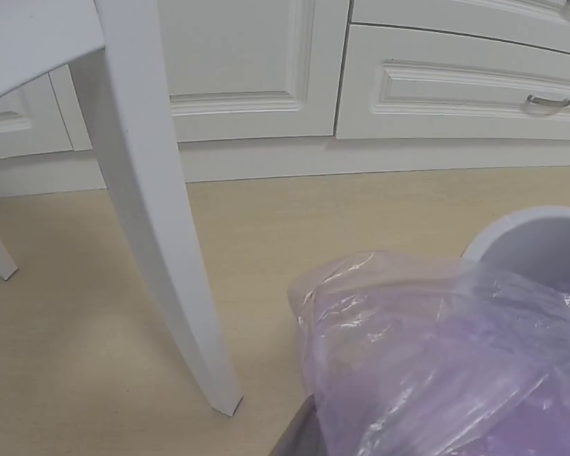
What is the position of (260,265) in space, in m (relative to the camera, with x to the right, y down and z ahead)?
(-0.033, 0.049, 0.482)

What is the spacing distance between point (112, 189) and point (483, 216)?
571 millimetres

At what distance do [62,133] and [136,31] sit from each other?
1.580 feet

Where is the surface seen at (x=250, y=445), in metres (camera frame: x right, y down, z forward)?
(-0.038, 0.210, 0.323)

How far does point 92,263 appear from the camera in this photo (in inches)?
18.81

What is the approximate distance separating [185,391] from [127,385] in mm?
64

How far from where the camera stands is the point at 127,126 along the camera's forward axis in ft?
0.397

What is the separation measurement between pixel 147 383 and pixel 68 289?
0.591ft

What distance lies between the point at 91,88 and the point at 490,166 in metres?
0.717

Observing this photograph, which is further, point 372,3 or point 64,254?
point 64,254

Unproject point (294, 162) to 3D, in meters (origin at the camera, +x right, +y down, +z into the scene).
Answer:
(0.015, -0.107, 0.590)

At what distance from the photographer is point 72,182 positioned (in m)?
0.561

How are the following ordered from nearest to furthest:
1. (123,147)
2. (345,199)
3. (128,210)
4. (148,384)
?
(123,147) < (128,210) < (148,384) < (345,199)

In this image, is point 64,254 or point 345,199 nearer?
point 64,254

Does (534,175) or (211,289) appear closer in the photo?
(211,289)

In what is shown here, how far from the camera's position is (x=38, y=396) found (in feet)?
1.131

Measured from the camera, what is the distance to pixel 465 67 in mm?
478

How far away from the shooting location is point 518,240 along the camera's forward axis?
212mm

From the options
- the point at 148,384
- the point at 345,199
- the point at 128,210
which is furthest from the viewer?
the point at 345,199

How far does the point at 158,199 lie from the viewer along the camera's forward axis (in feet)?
0.492

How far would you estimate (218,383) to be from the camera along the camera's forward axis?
28.6 centimetres

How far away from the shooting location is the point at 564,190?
605 mm

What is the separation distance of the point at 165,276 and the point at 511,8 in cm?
56.1
